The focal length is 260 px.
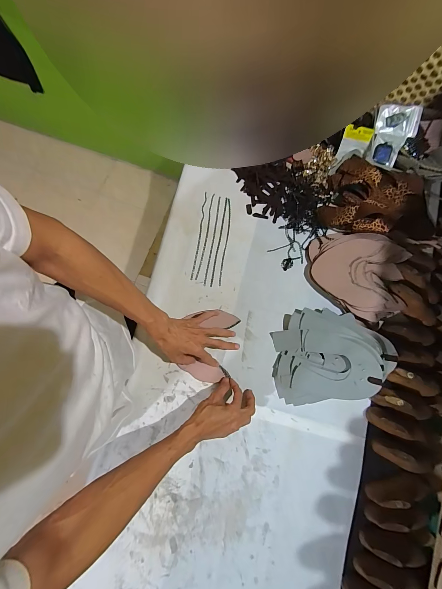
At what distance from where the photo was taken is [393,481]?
0.55m

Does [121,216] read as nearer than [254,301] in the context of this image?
No

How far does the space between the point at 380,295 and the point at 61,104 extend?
1.66 m

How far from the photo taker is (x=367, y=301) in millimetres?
609

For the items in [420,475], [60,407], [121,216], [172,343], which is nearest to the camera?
[60,407]

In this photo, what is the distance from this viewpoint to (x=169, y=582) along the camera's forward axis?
1.738 feet

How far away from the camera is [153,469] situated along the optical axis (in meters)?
0.40

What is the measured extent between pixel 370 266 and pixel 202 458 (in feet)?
1.97

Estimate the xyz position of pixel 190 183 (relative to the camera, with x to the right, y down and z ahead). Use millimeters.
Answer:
(-81, -292, 683)

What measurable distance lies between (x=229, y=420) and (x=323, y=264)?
41.6 cm

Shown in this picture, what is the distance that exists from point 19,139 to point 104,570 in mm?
2092

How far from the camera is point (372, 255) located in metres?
0.63

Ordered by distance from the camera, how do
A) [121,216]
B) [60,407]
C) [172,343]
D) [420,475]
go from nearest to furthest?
[60,407], [172,343], [420,475], [121,216]

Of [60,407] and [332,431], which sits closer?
[60,407]

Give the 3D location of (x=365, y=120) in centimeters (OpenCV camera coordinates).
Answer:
(37.5, -45.0, 67.3)

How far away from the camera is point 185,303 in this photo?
634mm

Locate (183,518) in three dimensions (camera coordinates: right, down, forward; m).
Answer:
(-0.081, 0.477, 0.553)

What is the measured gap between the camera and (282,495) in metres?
0.57

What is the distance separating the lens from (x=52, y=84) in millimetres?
1192

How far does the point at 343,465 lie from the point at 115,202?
1.50 m

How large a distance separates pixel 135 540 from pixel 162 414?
0.832 ft

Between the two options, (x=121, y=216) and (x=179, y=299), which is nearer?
(x=179, y=299)

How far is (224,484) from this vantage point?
1.873 ft
